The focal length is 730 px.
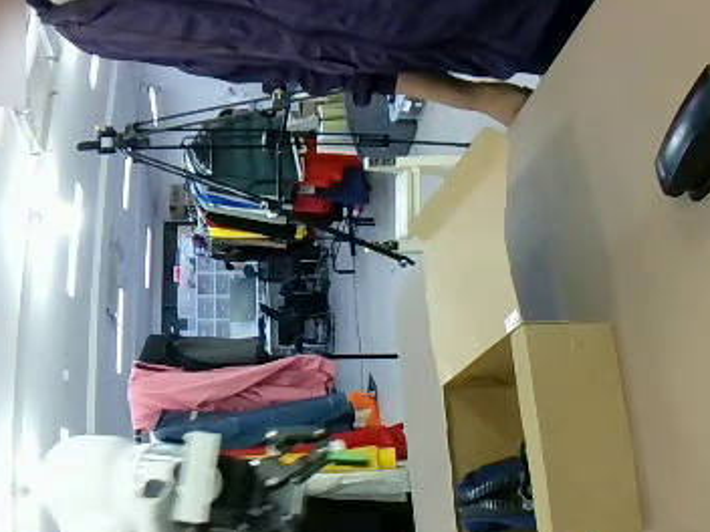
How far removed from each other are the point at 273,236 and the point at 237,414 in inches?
128.20

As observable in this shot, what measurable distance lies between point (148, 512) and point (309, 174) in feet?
14.107

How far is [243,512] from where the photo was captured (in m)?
0.619

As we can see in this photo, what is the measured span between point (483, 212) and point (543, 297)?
120mm

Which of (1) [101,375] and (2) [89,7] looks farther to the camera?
(1) [101,375]

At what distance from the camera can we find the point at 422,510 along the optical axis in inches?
46.51

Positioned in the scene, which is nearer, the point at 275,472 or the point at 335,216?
the point at 275,472

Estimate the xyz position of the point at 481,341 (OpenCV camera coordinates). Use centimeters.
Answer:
(11.9, 7.0, 68.3)

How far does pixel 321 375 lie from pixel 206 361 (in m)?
0.388

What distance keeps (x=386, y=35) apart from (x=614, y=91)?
0.271 metres

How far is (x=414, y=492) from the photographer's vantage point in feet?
4.001

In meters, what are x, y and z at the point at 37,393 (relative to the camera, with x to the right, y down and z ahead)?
(-2.218, 0.845, 4.724)

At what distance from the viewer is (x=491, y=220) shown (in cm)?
66.3

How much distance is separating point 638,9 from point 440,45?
301mm

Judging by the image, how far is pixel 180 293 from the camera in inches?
218.96

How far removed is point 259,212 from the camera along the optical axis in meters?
5.115

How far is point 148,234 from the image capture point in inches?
216.99

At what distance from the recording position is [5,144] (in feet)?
14.279

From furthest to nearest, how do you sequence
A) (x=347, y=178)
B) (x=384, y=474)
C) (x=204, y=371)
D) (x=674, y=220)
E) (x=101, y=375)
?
1. (x=101, y=375)
2. (x=347, y=178)
3. (x=204, y=371)
4. (x=384, y=474)
5. (x=674, y=220)

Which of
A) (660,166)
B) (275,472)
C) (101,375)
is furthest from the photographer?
(101,375)

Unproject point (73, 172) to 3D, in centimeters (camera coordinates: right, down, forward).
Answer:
(-212.6, -74.6, 527.7)

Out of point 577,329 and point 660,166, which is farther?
point 577,329

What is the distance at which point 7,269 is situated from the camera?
14.126ft
